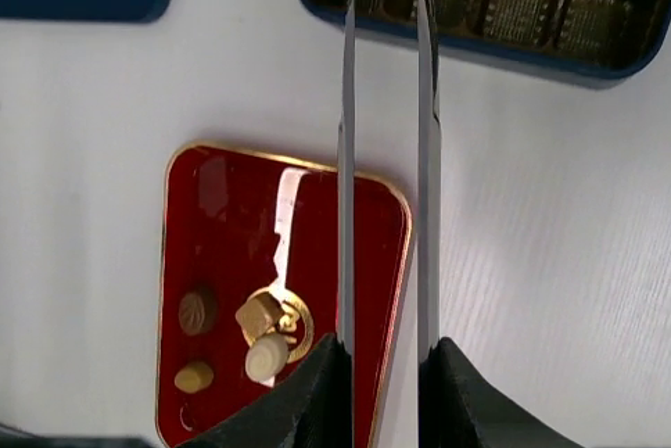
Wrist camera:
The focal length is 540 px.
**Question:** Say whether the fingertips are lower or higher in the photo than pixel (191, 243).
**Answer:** In the photo, the fingertips appear lower than pixel (191, 243).

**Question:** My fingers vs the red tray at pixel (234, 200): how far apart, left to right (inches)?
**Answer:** Around 4 inches left.

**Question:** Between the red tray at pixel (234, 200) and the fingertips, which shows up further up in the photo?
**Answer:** In the photo, the red tray at pixel (234, 200) appears further up.

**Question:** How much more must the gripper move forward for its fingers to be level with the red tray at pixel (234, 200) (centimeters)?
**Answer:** The red tray at pixel (234, 200) is 19 centimeters ahead.

